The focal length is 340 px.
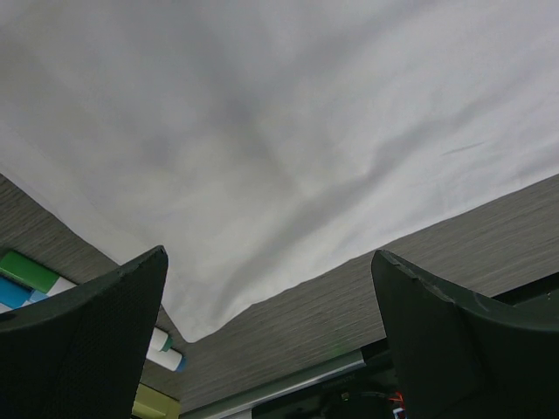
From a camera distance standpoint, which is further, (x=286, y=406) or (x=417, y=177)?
(x=286, y=406)

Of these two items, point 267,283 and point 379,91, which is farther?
point 267,283

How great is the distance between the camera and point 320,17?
137 millimetres

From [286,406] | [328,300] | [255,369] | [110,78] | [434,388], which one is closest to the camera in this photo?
[434,388]

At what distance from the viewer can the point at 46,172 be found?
0.552 ft

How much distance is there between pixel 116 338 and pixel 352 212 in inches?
5.43

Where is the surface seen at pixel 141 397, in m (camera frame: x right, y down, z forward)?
(-0.118, 0.159, 0.289)

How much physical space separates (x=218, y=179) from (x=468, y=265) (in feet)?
0.59

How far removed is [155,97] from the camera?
0.15m

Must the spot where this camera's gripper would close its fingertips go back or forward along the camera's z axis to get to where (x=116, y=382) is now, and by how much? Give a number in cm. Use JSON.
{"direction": "back", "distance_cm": 4.9}

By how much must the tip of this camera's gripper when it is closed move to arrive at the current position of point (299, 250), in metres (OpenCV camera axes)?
(0.015, 0.006, 0.063)

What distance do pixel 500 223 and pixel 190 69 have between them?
0.659ft

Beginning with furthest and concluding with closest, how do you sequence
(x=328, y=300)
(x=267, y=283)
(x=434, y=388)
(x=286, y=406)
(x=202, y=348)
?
(x=286, y=406), (x=202, y=348), (x=328, y=300), (x=267, y=283), (x=434, y=388)

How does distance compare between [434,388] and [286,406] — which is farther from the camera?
[286,406]

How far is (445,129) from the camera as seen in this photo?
17.1 centimetres

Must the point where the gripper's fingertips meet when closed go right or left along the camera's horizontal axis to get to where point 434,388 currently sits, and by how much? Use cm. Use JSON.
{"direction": "right", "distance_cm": 4.6}

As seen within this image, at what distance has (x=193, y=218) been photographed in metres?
0.19

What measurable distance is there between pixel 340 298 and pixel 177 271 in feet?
0.38

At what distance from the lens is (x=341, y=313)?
0.26 metres

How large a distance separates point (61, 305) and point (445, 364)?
9.8cm

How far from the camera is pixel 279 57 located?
0.474 feet

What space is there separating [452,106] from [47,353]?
17.9 cm

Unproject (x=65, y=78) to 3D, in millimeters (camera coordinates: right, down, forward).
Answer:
(-91, -56, 143)

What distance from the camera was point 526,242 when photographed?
22.5 centimetres

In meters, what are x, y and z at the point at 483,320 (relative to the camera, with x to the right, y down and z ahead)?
(0.043, 0.023, 0.072)

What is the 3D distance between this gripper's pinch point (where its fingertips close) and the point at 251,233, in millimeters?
55

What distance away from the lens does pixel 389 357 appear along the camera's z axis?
0.30 meters
